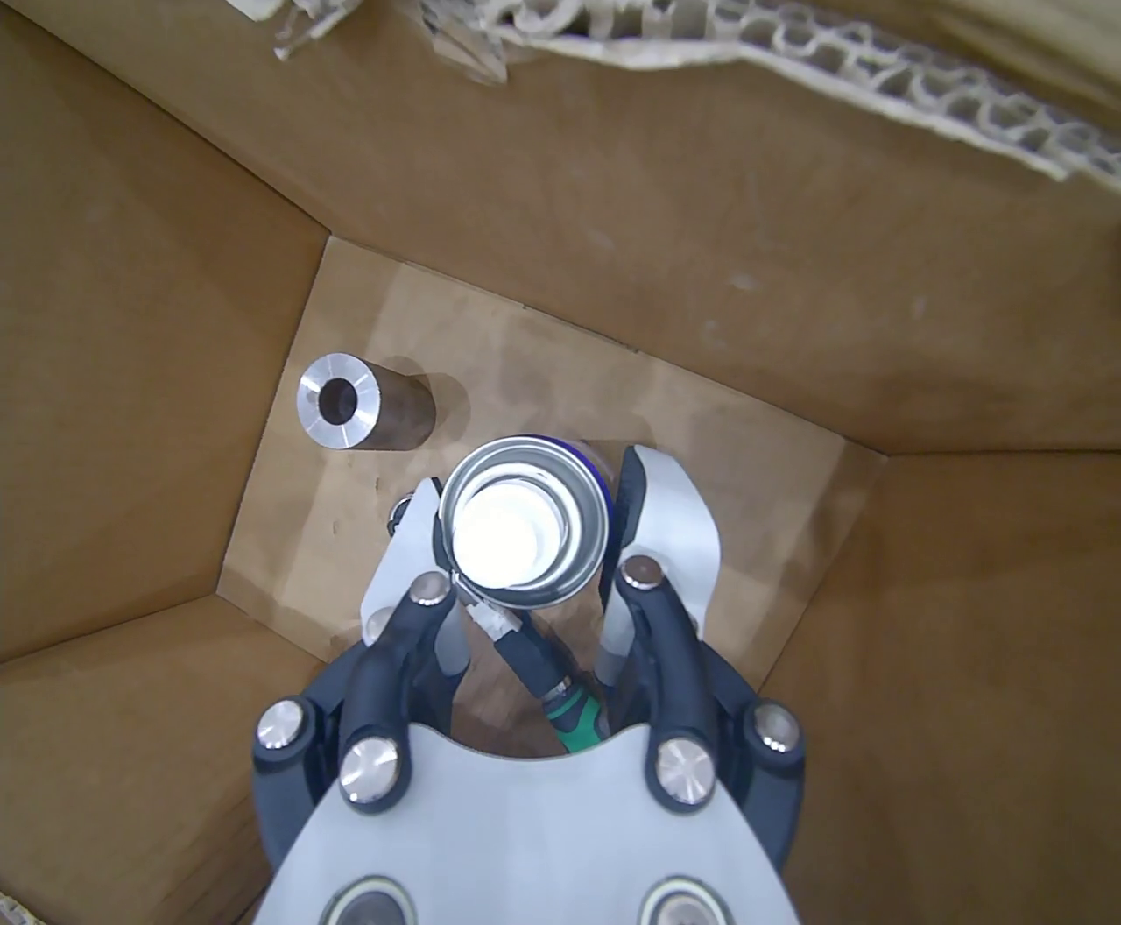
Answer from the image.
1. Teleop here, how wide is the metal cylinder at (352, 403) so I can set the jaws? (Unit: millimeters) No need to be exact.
35
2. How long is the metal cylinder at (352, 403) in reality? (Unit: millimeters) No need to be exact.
58
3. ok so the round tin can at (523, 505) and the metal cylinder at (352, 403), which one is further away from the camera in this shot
metal cylinder
